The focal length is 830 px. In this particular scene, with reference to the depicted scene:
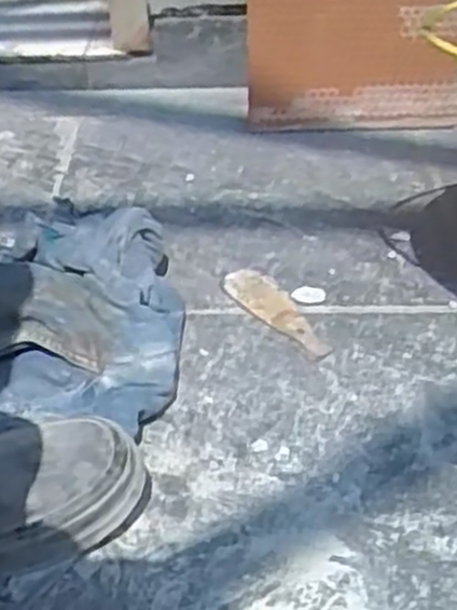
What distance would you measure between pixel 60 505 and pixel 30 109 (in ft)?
2.226

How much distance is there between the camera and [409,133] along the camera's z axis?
96.4 cm

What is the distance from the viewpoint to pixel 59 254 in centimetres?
67.5

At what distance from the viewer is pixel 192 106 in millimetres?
1060

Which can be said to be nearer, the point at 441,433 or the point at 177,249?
the point at 441,433

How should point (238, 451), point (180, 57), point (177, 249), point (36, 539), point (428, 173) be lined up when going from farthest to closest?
1. point (180, 57)
2. point (428, 173)
3. point (177, 249)
4. point (238, 451)
5. point (36, 539)

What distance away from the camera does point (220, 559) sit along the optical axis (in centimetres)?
50.7

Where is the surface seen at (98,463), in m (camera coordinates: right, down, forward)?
(-0.079, 0.097, 0.499)

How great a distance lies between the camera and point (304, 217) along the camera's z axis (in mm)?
830

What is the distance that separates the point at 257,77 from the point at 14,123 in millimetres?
302

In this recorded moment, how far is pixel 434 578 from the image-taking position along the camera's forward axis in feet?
1.619

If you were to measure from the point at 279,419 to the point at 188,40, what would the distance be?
609mm

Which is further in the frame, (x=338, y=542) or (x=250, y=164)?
(x=250, y=164)

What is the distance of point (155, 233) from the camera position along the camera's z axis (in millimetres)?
717

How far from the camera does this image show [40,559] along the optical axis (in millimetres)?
481

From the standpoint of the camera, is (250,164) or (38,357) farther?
(250,164)

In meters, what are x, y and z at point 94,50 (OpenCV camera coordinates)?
(-0.168, -0.315, 1.071)

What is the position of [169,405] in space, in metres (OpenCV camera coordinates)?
(-0.044, 0.075, 0.611)

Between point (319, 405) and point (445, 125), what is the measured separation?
482mm

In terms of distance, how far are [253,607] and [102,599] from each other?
0.299 ft

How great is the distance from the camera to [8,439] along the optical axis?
525 millimetres

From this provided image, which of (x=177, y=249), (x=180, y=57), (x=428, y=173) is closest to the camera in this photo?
(x=177, y=249)

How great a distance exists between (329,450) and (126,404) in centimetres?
14.6
